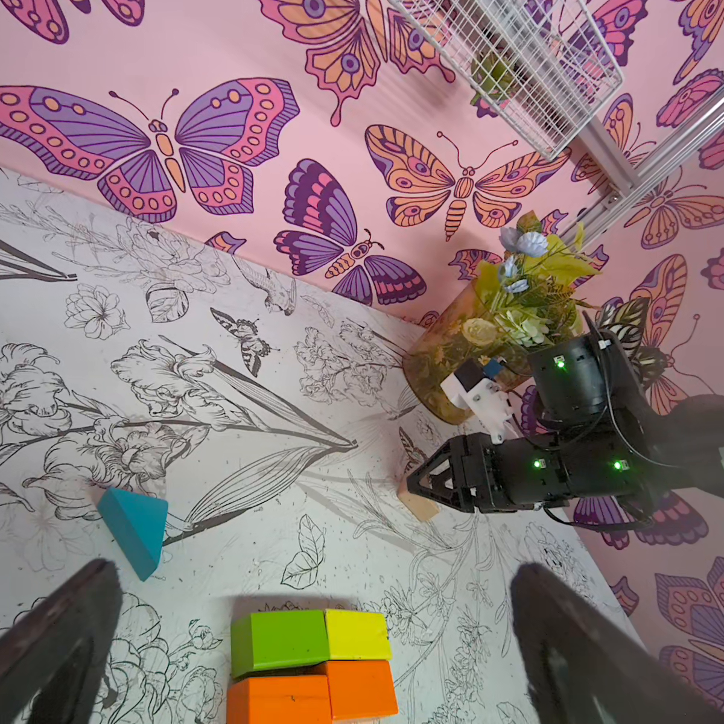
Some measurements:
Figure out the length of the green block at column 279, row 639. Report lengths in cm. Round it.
close to 7 cm
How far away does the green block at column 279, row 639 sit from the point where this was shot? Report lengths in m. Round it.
Roughly 0.27 m from the viewpoint.
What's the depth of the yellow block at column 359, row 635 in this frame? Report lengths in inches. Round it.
I'd say 12 in.
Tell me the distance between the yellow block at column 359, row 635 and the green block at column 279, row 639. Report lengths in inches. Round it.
About 3 in.
